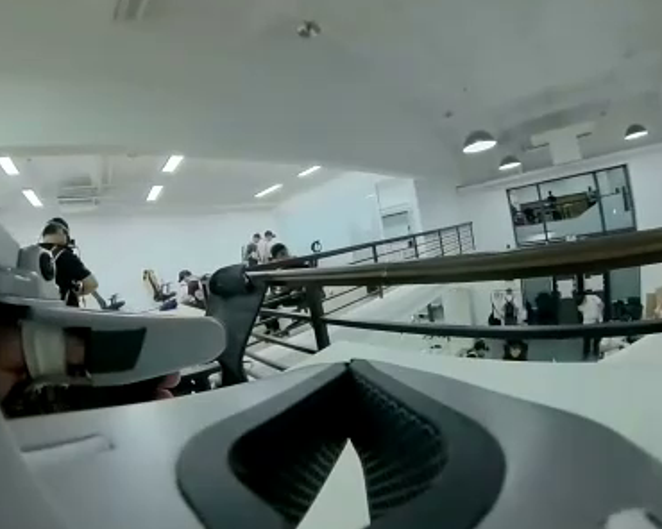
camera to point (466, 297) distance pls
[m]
7.91

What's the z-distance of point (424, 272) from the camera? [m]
0.82

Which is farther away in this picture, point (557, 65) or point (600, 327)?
point (557, 65)

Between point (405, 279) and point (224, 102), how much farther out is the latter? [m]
1.48

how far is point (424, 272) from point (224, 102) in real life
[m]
2.64

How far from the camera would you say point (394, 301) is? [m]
4.25

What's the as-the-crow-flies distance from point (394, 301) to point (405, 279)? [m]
3.50

